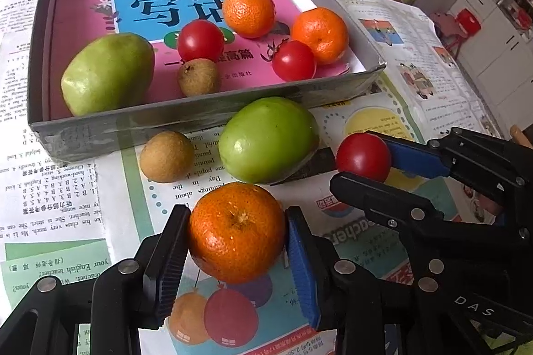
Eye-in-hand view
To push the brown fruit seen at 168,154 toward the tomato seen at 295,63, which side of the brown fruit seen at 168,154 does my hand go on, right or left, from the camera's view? left
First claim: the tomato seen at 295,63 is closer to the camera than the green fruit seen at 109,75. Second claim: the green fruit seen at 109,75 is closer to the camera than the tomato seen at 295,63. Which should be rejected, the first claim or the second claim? the first claim
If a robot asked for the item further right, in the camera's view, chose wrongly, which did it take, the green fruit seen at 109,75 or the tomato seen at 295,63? the green fruit
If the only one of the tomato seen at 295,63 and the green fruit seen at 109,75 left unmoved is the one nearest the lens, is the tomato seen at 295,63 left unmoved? no
